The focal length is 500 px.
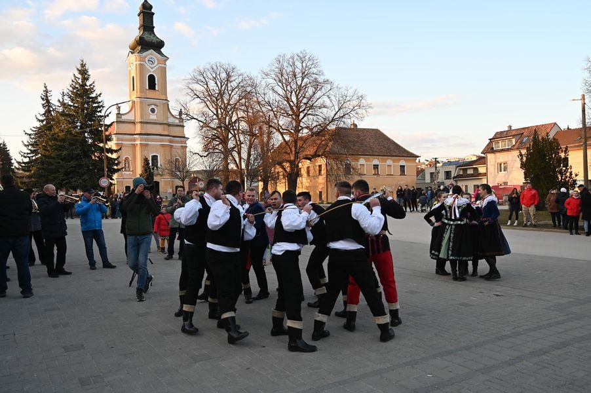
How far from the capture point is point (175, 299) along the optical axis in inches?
328

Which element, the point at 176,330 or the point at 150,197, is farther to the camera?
the point at 150,197

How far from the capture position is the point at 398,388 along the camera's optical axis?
4.45m

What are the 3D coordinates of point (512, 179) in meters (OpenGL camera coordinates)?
(28.24, 2.26, -65.06)

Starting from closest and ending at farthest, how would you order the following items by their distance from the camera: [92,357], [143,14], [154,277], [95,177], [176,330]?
1. [92,357]
2. [176,330]
3. [154,277]
4. [95,177]
5. [143,14]

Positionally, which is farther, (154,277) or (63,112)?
(63,112)

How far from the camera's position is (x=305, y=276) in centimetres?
1069

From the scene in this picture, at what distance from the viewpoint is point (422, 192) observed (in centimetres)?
4397

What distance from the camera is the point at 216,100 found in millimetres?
51312

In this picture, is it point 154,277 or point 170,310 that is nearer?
point 170,310

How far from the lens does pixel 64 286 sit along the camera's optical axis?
9680mm

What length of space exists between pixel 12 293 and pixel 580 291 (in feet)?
32.8

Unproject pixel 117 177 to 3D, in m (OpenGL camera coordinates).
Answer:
(-25.85, 2.81, -72.50)

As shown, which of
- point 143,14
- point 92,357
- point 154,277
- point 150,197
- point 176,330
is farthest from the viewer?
point 143,14

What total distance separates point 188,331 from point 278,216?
1.84 meters

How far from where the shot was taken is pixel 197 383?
4.62m

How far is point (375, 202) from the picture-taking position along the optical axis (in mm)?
5930

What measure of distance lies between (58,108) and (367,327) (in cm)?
5556

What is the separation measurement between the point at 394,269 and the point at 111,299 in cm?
600

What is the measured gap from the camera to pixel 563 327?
6.30 meters

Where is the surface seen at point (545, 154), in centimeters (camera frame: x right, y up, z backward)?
(1561, 260, -3116)

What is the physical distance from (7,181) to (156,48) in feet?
226

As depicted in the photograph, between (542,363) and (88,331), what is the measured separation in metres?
5.37
